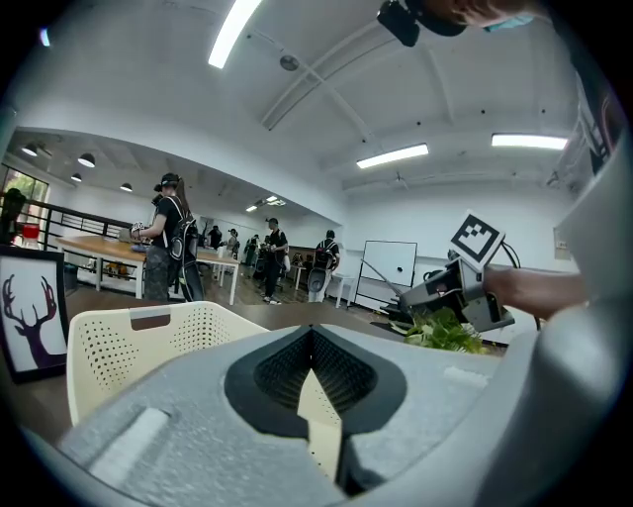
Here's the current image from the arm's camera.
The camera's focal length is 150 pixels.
Pixel (273,164) or the flowers at (442,333), which one's closer?

That would be the flowers at (442,333).

Which is at a greater distance from the camera, pixel (255,134) or pixel (197,154)?

That's pixel (255,134).

So is pixel (308,247) further from the camera than 4 metres, would you say? Answer yes or no.

Yes

How far does pixel (398,163) lie from the point of view of this shot?

Close to 2.64 metres.

the depth at pixel (268,343)?

Looks like 0.08 metres.

